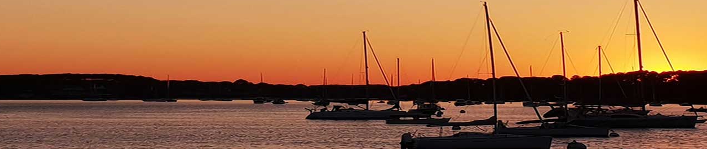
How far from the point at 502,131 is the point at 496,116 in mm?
6624

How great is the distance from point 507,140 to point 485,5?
11509mm

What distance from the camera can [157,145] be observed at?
231 feet

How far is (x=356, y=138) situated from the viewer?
76802 mm

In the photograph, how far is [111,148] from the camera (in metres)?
68.3

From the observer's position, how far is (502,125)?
2685 inches

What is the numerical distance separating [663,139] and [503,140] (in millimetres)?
20552

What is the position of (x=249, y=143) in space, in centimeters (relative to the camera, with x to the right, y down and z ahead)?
(-640, 426, 7323)

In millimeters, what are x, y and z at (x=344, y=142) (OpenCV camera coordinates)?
(-543, 4133, 72918)

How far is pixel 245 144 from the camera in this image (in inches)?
2856

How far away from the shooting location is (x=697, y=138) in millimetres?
75223

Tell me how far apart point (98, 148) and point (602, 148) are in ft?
92.3

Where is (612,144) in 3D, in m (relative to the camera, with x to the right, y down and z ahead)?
(14.58, 3.95, 67.08)

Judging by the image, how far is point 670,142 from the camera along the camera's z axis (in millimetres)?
70942

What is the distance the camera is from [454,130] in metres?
79.0

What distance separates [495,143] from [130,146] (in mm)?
23670

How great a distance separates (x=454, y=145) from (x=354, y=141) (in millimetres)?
16485

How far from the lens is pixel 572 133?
71750mm
